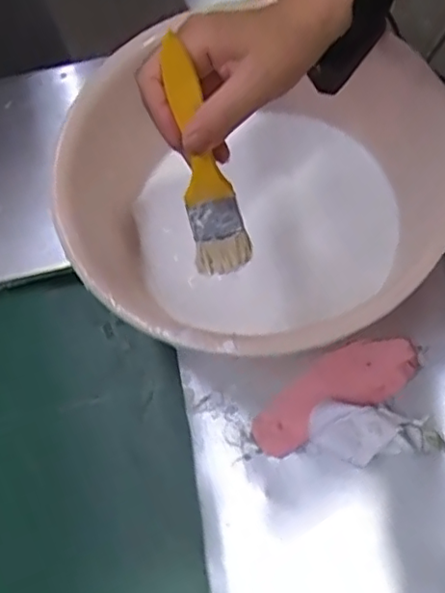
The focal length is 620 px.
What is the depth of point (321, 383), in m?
0.52
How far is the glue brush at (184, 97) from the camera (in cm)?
40.0
